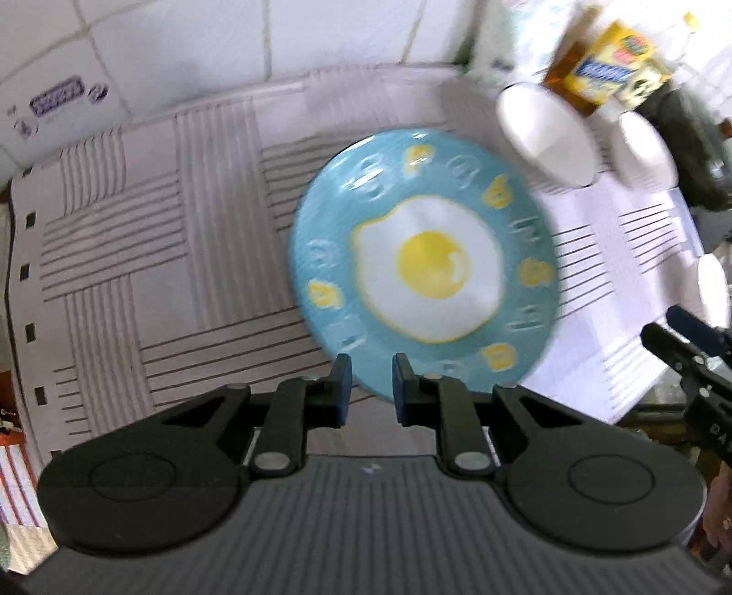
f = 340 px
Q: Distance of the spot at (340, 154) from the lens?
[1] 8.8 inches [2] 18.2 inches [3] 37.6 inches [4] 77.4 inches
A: [1] 8.8 inches
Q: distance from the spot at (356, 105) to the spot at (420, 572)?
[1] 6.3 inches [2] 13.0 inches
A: [2] 13.0 inches
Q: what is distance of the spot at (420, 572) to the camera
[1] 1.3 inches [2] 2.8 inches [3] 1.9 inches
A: [1] 1.3 inches
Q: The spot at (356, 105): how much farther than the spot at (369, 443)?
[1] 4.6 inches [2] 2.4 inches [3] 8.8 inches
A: [2] 2.4 inches
